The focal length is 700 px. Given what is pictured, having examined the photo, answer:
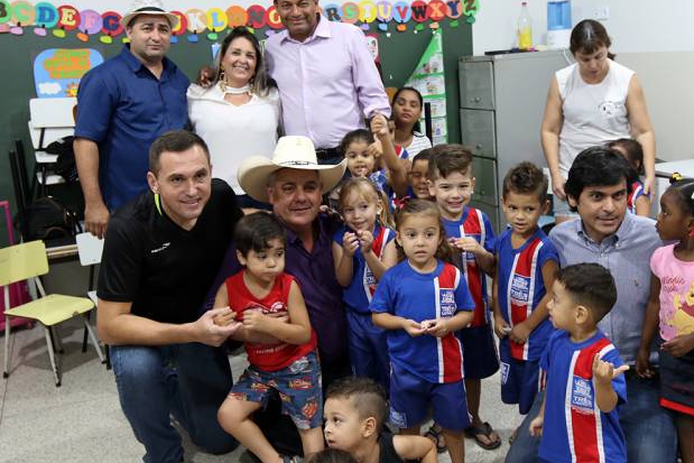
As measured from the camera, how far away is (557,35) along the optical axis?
17.1ft

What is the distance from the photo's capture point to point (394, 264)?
2432 mm

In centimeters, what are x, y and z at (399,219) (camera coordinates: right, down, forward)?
(17, -4, 225)

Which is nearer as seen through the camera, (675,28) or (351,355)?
(351,355)

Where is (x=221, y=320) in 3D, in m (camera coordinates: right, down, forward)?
(-0.39, 0.27, 2.18)

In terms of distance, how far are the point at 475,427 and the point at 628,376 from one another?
0.64 metres

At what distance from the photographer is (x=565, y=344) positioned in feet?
6.35

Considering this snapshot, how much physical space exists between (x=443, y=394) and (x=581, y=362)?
0.51m

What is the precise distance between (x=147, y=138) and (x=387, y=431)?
5.32ft

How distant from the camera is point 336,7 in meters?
5.05

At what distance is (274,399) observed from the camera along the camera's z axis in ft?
8.78

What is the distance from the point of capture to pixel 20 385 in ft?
11.7

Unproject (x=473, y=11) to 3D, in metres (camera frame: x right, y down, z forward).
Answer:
(0.99, -1.72, 5.41)

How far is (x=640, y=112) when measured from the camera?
133 inches

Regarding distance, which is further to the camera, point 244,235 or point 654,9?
point 654,9

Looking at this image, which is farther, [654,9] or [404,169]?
[654,9]

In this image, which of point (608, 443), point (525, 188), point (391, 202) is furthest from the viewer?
point (391, 202)

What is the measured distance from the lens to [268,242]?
2247 millimetres

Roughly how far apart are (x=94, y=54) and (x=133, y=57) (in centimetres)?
172

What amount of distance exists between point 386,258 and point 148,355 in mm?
878

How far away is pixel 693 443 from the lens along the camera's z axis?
2119mm

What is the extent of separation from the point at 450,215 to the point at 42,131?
9.63 ft

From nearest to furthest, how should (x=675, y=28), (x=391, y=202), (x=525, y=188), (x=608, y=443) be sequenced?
1. (x=608, y=443)
2. (x=525, y=188)
3. (x=391, y=202)
4. (x=675, y=28)
